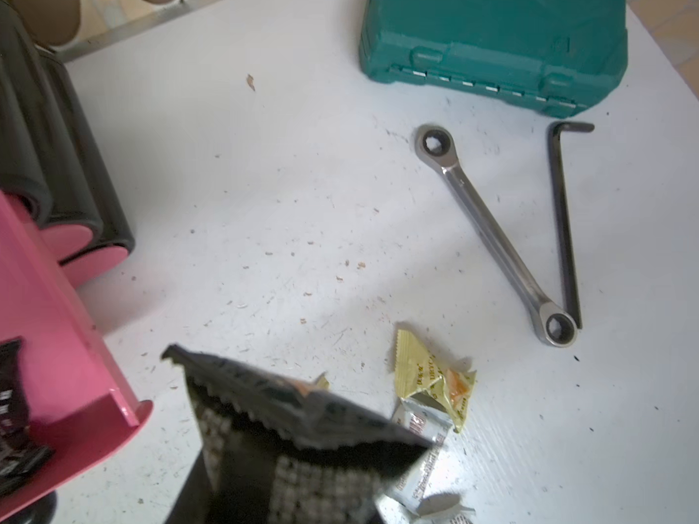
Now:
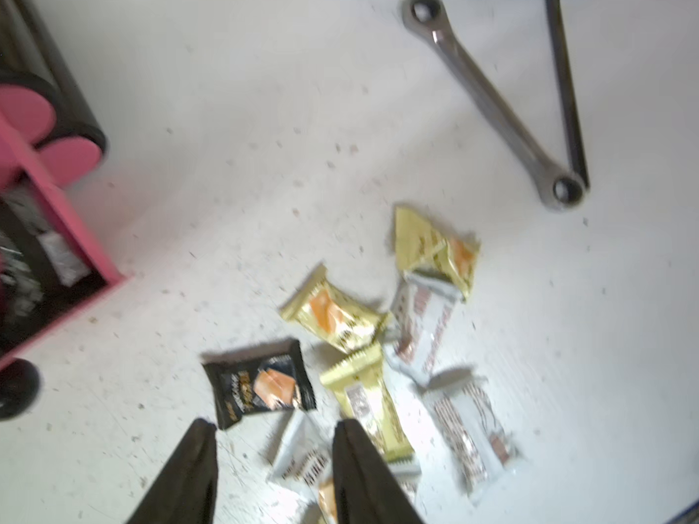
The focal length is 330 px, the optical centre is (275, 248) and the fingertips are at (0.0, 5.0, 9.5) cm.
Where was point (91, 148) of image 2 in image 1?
[120, 252]
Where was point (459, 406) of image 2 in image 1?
out of view
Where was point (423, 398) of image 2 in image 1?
[413, 523]
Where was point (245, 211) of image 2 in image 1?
[256, 315]
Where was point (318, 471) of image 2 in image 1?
out of view
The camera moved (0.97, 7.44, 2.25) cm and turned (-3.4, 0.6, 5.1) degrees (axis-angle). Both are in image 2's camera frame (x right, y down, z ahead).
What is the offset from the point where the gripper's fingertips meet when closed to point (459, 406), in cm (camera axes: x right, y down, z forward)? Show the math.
Match in image 1: out of view, so can't triangulate
Estimated depth ≈ 25.9 cm
Right of the camera ≈ 14.4 cm
Down from the camera ≈ 11.6 cm
From the fingertips = (right, down, depth) - fingertips = (14.4, 11.6, 25.9) - (0.0, 5.0, 9.5) = (14.4, 6.6, 16.4) cm
Between the fingers? no
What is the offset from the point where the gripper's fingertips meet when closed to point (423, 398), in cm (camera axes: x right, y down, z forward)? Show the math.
Match in image 1: (413, 523)
Lens distortion: small, but non-square pixels can throw off triangulation
Estimated depth ≈ 26.9 cm
Right of the camera ≈ 12.1 cm
Down from the camera ≈ 11.4 cm
From the fingertips = (right, down, depth) - fingertips = (12.1, 11.4, 26.9) - (0.0, 5.0, 9.5) = (12.1, 6.4, 17.4) cm
Between the fingers? no
